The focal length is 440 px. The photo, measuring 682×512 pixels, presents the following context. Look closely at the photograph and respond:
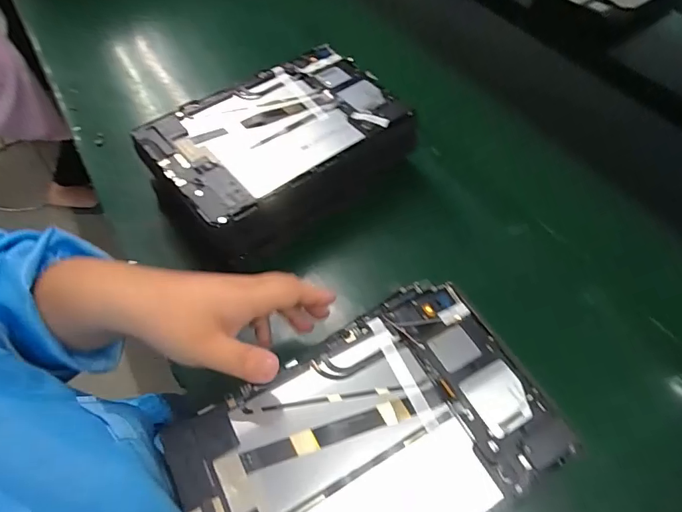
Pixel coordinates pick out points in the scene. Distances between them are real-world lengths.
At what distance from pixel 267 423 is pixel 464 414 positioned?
0.134 m

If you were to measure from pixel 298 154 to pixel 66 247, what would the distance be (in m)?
0.208

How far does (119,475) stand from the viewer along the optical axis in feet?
0.784

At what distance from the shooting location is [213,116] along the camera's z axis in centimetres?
44.4

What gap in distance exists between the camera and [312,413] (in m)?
0.303

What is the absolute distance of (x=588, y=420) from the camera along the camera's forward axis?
39.2 centimetres

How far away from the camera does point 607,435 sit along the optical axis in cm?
37.9

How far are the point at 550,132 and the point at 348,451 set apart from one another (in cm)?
50.3

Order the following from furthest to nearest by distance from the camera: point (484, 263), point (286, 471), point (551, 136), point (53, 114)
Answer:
1. point (53, 114)
2. point (551, 136)
3. point (484, 263)
4. point (286, 471)

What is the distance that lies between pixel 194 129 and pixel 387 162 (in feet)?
0.642

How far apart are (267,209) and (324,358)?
145 mm

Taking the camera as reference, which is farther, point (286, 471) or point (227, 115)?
point (227, 115)

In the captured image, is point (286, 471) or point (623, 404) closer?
point (286, 471)

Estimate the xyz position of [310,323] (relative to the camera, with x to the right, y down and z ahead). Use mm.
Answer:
(-26, 56, 369)

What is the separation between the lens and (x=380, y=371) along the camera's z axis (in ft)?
1.046

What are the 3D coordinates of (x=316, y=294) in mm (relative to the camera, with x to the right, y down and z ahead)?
(-18, 28, 323)

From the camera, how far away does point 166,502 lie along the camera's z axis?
0.258 meters

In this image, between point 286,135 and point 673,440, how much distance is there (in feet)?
1.367

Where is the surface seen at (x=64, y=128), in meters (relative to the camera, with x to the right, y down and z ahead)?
(-0.748, -0.345, 1.199)

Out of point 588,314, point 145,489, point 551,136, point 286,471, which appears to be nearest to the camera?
point 145,489

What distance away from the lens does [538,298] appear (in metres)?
0.457

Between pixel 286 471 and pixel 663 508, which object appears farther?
pixel 663 508

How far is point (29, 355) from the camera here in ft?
0.947
